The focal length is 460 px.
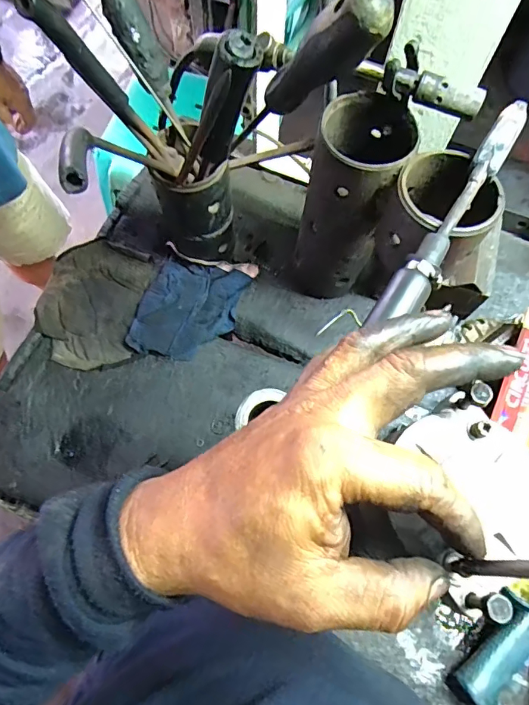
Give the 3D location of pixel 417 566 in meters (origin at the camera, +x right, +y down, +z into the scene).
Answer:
(0.061, 0.085, 0.183)

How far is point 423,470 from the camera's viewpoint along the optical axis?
174mm

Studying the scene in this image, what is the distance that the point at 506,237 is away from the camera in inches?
24.73

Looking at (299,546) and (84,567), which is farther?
(84,567)

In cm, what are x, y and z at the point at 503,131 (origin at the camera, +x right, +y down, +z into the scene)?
(19.5, -18.1, 37.6)

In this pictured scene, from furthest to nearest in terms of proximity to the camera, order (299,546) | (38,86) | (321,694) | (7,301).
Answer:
(38,86), (7,301), (321,694), (299,546)

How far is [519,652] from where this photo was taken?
43.9cm

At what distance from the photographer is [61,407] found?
0.544m

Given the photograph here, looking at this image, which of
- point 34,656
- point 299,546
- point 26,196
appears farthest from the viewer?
point 26,196

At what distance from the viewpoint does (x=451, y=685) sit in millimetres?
452

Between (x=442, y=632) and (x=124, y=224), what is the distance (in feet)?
2.018

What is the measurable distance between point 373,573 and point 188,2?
6.815 feet

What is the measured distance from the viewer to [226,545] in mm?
176

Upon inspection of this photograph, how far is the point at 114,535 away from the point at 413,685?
0.411m

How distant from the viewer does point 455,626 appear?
0.473 meters

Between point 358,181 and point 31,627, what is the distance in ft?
1.265

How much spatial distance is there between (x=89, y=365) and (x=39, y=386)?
0.207 feet

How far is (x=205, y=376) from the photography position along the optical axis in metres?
0.569

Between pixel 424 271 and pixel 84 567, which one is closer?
pixel 84 567

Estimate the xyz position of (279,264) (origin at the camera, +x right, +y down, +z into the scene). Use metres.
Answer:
(0.019, -0.117, 0.610)

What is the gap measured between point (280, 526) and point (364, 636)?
1.266 ft

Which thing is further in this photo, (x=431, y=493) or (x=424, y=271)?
(x=424, y=271)

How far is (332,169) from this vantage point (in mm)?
409
